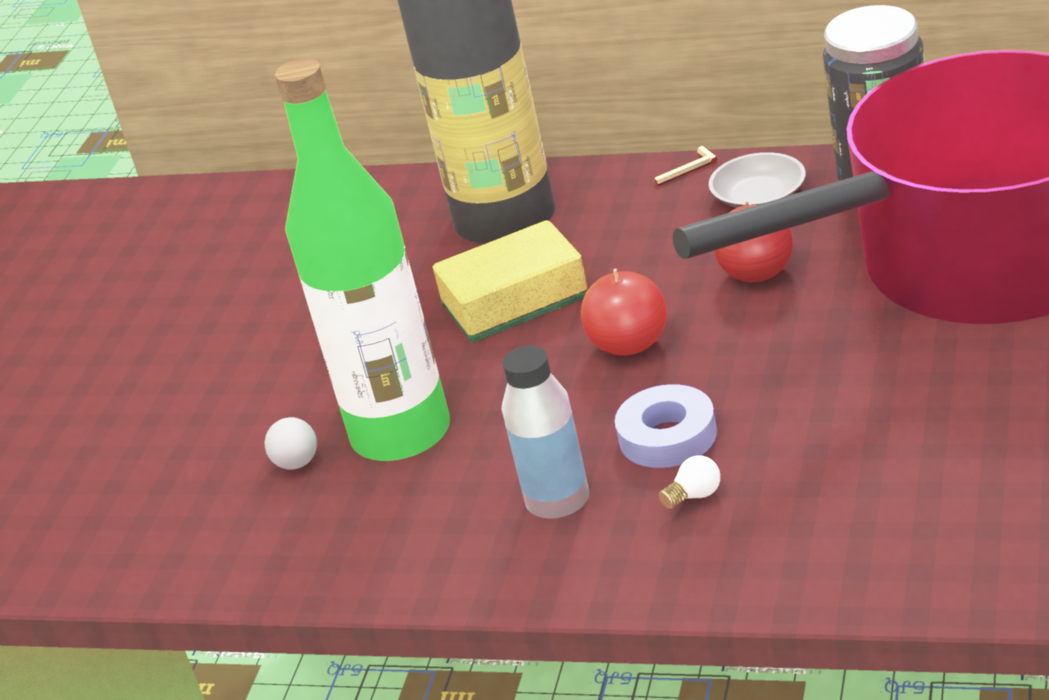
the ball located at column 290, row 443 further than 2 meters from cam
True or false?
False
the bulb located at column 692, row 481 further than 3 meters from cam
True or false?
False
the spot at column 327, row 34 further than 5 meters from cam
True or false?
False
the bottle located at column 542, row 435 further than 3 meters from cam
True or false?
False
the spot at column 264, row 149 further than 3.2 meters from cam
True or false?
False
